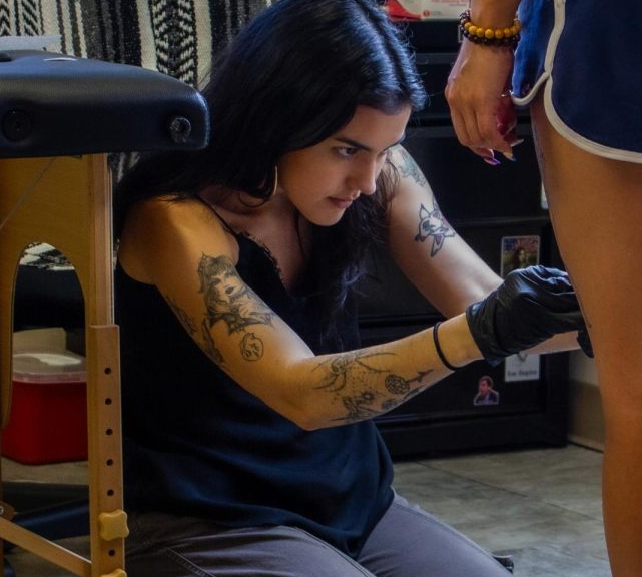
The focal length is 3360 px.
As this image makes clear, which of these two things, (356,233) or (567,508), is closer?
(356,233)

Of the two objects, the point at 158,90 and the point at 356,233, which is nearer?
the point at 158,90

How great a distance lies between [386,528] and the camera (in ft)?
12.6

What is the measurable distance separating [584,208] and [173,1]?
6.49 feet

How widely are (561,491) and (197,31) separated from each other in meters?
1.23

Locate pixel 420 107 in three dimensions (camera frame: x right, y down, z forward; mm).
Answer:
(104, -190, 3529)

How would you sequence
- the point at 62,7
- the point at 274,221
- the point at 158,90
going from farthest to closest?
1. the point at 62,7
2. the point at 274,221
3. the point at 158,90

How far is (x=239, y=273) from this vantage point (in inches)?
139

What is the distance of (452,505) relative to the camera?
5.32 metres

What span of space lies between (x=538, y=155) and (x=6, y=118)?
19.0 inches

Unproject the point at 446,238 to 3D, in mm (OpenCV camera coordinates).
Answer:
(141, -56, 3778)

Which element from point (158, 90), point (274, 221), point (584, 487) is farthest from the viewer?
point (584, 487)

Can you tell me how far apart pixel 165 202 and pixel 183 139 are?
37cm

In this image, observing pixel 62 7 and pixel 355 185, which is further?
pixel 62 7

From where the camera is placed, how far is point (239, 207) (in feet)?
11.7

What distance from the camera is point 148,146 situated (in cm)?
309

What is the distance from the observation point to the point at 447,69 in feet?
18.8

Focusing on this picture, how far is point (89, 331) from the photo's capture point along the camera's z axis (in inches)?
128

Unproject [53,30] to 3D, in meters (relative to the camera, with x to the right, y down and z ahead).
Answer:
(-0.36, -0.34, 4.49)

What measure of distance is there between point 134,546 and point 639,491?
98 cm

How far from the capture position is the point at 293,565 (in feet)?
11.4

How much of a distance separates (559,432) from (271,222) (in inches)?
101

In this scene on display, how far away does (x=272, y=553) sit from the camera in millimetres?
3485
